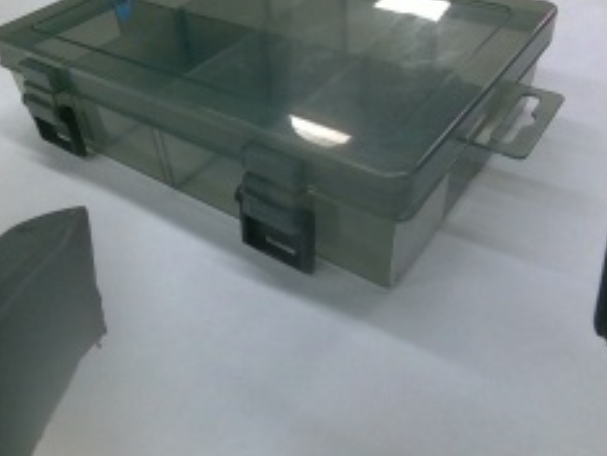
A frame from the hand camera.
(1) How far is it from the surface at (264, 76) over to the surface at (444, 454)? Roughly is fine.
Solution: 13 cm
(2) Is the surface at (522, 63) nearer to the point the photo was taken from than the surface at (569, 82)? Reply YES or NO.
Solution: YES
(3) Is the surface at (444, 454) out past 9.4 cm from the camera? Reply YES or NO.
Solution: YES
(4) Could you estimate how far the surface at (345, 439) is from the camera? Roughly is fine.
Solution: 15 cm
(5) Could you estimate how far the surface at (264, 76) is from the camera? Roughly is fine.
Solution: 20 cm
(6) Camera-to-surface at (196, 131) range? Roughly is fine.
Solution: 18 cm
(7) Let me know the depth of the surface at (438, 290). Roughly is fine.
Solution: 18 cm
